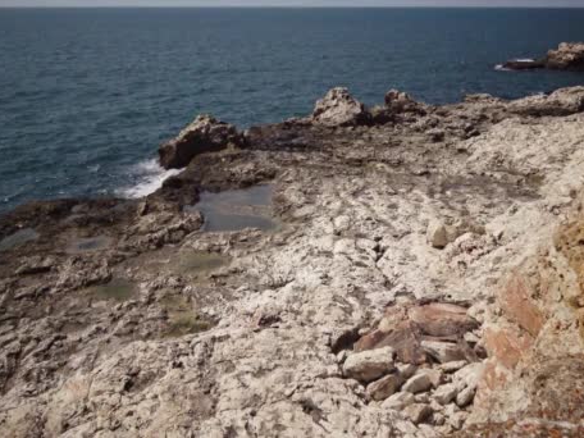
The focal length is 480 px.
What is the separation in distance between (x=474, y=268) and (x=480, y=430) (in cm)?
1480

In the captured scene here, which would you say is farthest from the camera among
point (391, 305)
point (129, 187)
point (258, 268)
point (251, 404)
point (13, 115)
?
point (13, 115)

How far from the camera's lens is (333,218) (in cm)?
3123

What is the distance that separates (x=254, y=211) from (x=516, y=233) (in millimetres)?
18221

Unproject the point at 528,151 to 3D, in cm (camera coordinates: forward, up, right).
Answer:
(3795, 535, 1880)

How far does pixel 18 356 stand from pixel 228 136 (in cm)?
2888

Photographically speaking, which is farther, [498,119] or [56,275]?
[498,119]

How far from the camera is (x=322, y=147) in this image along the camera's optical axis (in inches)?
1755

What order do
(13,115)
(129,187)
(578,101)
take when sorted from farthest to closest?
(13,115), (578,101), (129,187)

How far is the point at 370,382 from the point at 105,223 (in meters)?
24.3

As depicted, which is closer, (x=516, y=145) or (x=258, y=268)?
(x=258, y=268)

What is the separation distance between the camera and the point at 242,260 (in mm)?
28272

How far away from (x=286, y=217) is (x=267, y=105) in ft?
139

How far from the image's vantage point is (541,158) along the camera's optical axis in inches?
1448

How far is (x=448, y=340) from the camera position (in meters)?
17.3

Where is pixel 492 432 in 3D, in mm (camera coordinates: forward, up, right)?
(8031, -3582, 3370)

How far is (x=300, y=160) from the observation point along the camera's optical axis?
41681 mm

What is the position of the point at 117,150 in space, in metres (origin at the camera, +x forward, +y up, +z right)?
(52.76, 7.44, -18.96)

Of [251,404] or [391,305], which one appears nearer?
[251,404]

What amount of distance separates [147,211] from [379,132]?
24.5m

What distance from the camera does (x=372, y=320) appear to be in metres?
20.6

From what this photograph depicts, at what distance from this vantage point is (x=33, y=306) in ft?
84.3

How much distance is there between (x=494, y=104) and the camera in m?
55.3
